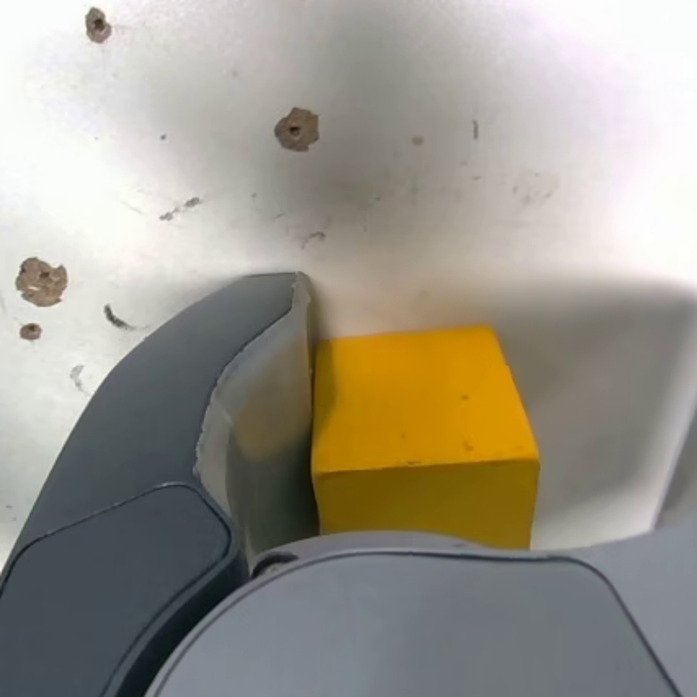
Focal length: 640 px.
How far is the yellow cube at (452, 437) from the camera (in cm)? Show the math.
Real size ≈ 3.9 cm
Endpoints: (314, 437), (534, 437)
Size in pixels = 534 - 314 = 220 px
Depth = focal length · real size / size in pixels = 640 · 3.9 / 220 = 11.3 cm
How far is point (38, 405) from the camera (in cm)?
15.9
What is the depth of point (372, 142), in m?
0.118
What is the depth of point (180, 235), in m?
0.130
